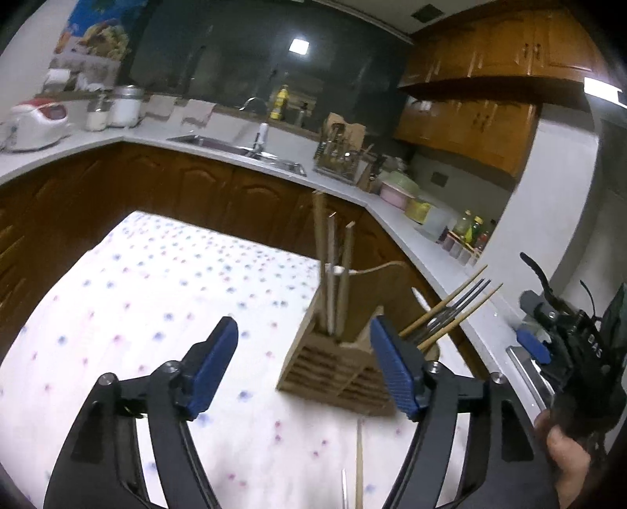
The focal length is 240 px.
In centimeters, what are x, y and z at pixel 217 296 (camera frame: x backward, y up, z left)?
(-36.2, -6.2, 13.3)

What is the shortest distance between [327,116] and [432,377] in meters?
1.89

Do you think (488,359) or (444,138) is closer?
(488,359)

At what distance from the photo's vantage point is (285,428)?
220 mm

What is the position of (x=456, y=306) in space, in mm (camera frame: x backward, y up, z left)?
(-226, -55, -173)

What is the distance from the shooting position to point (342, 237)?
1.35 meters

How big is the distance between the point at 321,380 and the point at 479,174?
1.38 m

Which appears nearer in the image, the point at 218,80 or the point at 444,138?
the point at 444,138

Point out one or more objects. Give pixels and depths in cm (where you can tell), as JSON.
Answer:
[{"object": "utensils", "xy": [451, 309], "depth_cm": 23.0}, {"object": "loose chopstick", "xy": [359, 466]}, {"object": "wooden holder", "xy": [333, 364], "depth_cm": 22.6}, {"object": "worktop", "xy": [157, 298], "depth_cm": 30.7}]

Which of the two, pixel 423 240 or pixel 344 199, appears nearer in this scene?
pixel 423 240

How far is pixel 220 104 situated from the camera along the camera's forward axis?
1.48m

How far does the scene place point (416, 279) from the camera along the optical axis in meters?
0.73

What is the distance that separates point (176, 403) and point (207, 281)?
13.64 inches

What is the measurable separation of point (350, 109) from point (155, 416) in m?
1.98

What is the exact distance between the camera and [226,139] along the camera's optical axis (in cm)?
149.4

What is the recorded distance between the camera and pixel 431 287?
25.76 inches

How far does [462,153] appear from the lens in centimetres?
91.3

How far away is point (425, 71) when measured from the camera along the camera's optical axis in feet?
3.55
